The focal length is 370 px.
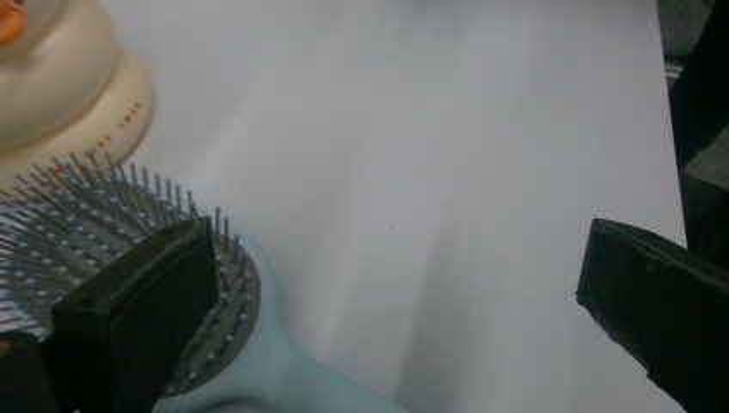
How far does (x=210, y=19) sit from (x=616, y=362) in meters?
0.30

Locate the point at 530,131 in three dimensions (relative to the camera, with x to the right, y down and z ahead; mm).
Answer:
(91, -41, 204)

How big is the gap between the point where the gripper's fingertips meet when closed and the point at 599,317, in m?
0.06

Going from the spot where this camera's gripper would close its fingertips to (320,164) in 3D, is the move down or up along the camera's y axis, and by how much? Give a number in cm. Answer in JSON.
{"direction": "up", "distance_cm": 2.9}

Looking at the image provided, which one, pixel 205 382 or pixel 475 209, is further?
pixel 475 209

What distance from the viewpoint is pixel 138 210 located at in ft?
0.49

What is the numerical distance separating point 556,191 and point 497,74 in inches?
3.31

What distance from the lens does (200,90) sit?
0.22m

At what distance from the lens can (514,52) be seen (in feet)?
0.77

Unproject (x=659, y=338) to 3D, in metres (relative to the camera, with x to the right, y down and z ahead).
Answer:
(0.056, 0.025, 0.071)

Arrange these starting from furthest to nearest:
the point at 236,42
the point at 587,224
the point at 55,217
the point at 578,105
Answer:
1. the point at 236,42
2. the point at 578,105
3. the point at 587,224
4. the point at 55,217

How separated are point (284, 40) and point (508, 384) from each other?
9.02 inches

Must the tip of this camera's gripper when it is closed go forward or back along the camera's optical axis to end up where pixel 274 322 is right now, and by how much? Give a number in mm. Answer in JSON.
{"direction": "forward", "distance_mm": 24}

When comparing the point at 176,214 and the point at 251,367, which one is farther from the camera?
the point at 176,214

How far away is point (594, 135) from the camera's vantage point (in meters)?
0.20

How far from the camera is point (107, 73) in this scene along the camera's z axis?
6.63 inches

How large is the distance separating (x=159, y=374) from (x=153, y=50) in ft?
0.78

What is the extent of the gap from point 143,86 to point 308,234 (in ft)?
0.39

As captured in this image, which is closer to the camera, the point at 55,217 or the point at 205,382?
the point at 205,382

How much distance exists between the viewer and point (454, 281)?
6.40 inches

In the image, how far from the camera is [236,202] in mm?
183

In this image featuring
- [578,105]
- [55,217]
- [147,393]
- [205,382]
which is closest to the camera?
[147,393]

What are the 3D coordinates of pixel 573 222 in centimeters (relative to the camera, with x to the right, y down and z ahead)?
(9.9, 0.8, 17.7)

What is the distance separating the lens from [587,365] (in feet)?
0.48

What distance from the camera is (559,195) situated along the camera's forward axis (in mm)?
184

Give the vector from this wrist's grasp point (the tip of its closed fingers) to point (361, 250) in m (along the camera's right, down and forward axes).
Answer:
(-0.011, 0.012, 0.056)

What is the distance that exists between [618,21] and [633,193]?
0.462ft
